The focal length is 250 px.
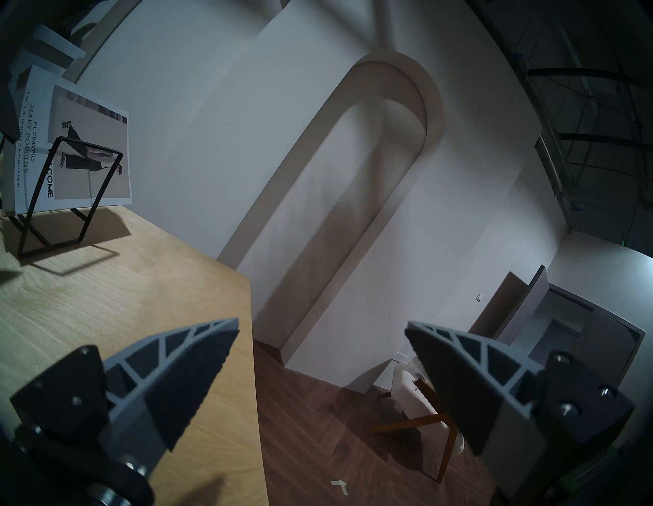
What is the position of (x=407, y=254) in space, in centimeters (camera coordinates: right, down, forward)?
(61.0, 1.9, 178.0)

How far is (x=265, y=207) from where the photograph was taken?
1.57 metres

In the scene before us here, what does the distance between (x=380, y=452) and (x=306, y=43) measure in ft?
8.13

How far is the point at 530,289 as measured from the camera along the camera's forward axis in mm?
2376

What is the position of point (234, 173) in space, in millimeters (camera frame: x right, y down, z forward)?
(-471, -416, 1280)

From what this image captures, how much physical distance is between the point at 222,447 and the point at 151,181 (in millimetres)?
1519

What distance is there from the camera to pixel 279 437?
112.8 centimetres

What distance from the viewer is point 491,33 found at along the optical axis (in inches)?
58.59

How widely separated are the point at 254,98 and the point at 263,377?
62.44 inches

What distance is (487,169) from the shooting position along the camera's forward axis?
180.2 cm

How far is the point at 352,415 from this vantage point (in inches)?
65.82

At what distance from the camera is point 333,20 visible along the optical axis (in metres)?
1.18

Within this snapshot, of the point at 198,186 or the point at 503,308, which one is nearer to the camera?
the point at 198,186

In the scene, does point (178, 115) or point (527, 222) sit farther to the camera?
point (527, 222)

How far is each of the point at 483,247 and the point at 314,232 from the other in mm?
1752

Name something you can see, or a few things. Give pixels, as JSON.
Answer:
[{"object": "white book", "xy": [71, 148]}, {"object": "black wire rack", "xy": [71, 198]}]

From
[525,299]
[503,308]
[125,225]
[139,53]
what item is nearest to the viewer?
[125,225]

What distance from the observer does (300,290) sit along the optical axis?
181.7 cm
